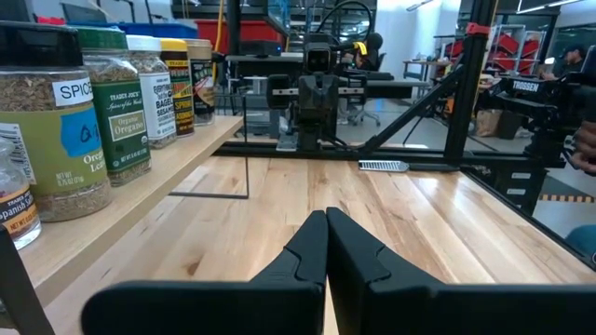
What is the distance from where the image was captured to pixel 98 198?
0.615 feet

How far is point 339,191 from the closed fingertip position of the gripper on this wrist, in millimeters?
484

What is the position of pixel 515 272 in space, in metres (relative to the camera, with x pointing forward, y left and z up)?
(0.374, -0.269, -0.128)

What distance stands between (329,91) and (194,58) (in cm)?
24.7

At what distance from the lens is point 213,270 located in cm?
36.1

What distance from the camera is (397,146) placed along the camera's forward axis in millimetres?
872

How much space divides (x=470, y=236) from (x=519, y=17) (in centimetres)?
547.5

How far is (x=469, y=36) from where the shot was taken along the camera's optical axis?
68.2 cm

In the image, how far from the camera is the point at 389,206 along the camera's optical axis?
0.535m

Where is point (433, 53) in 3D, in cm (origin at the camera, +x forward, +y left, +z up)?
(455.3, -202.1, 177.8)

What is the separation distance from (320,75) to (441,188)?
1.108ft

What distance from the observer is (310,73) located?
59.2 centimetres

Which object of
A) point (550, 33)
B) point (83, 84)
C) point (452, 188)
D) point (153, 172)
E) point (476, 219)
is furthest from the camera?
point (550, 33)

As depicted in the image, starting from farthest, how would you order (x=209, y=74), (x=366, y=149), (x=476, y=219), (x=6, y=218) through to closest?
(x=366, y=149) > (x=476, y=219) > (x=209, y=74) > (x=6, y=218)

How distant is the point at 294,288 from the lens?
35 mm

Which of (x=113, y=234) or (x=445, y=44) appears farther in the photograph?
(x=445, y=44)

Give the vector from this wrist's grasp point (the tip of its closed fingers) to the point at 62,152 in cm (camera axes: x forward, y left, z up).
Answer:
(5.5, 14.1, 2.9)

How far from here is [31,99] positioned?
0.498 feet

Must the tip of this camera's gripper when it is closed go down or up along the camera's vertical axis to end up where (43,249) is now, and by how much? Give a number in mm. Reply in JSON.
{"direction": "down", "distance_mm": 22}

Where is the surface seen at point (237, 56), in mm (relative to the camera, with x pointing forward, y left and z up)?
(1161, 242, 441)

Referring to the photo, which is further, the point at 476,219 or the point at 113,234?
the point at 476,219

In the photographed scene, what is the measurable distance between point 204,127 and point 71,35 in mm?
253

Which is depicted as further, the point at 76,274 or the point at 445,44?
the point at 445,44

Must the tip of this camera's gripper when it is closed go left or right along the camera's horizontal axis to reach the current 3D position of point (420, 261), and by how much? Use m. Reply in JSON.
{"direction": "right", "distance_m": 0.145}

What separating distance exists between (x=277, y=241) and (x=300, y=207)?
0.108 m

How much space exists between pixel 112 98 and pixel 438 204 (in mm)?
525

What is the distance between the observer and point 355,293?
0.067 meters
